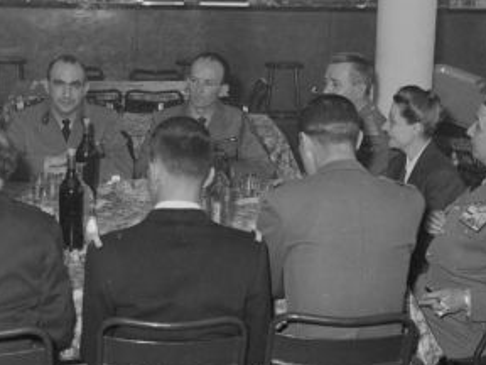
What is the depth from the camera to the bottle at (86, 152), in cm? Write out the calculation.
Opposite edges: (91, 120), (91, 191)
Actual size across the view ≈ 28.9 cm
Apparent size = 191 - 120 = 71 px
Focal length ≈ 1130 px
Distance = focal length × actual size / apparent size = 1130 × 28.9 / 71 = 460.0 cm
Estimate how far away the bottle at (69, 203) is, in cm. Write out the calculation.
Opposite edges: (71, 154), (71, 252)
Actual size across the view ≈ 33.0 cm
Apparent size = 252 - 154 = 98 px
Distance = focal length × actual size / apparent size = 1130 × 33.0 / 98 = 380.5 cm
